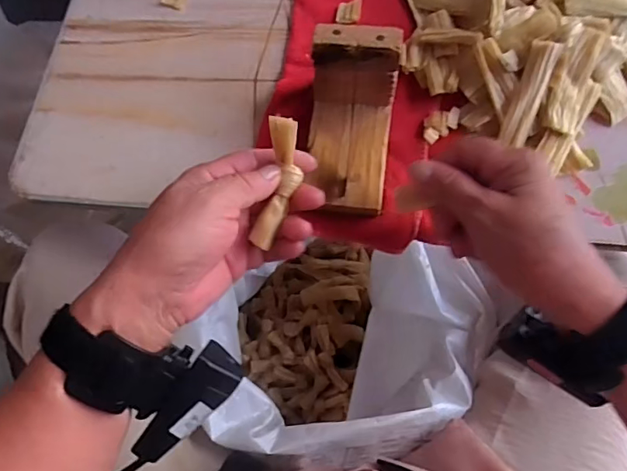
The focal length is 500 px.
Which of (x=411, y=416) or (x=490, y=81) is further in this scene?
(x=411, y=416)

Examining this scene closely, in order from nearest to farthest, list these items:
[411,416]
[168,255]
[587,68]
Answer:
1. [168,255]
2. [587,68]
3. [411,416]

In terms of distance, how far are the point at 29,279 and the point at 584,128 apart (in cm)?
47.4

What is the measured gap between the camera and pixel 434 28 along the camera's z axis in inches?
15.86

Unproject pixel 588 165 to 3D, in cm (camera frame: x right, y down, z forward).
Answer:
(20.5, -5.2, 37.4)

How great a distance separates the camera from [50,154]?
16.16 inches

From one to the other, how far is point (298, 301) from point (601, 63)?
426 millimetres

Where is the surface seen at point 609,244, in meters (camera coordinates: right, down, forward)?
(0.215, 0.006, 0.364)

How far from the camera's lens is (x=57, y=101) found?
1.393ft

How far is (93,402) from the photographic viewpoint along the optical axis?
25.1 cm

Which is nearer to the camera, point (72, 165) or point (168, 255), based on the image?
point (168, 255)

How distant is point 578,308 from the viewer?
0.860 feet

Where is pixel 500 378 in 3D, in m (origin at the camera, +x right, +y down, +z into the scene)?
(0.167, 0.128, 0.447)

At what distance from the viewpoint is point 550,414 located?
410mm

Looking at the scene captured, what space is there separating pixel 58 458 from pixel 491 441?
327 millimetres

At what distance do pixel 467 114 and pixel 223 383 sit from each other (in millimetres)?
269

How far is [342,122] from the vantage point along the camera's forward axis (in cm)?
38.3

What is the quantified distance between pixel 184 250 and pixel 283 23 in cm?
26.6

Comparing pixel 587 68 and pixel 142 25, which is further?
pixel 142 25

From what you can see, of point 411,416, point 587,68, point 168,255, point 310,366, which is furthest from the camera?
point 310,366

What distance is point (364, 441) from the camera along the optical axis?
1.355 feet

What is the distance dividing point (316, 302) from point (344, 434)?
255mm

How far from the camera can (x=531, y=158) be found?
28.2 centimetres
